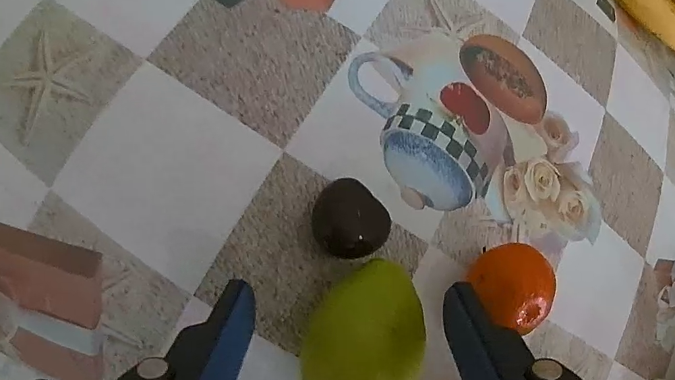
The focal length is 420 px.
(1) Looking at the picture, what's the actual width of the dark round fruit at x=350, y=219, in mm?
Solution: 27
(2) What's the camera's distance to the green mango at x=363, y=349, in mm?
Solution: 112
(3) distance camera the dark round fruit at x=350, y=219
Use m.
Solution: 0.135
